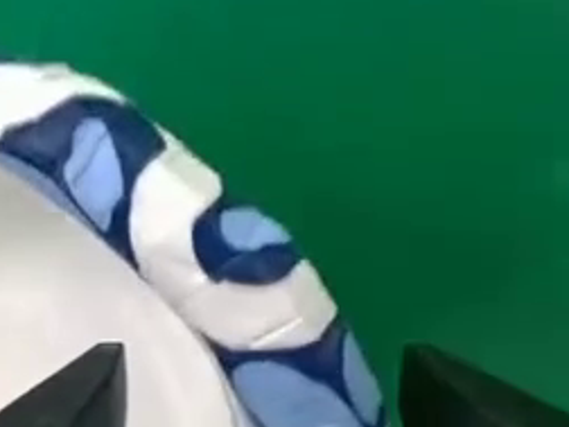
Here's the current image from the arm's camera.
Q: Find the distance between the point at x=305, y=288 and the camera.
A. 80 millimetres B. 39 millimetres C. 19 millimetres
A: A
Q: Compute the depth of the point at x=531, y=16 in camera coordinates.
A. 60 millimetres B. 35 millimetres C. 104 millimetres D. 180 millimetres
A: C
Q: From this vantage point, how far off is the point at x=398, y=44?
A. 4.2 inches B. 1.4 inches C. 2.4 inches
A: A
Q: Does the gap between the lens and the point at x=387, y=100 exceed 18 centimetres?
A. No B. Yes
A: A
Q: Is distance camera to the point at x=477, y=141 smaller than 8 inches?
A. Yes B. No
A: A
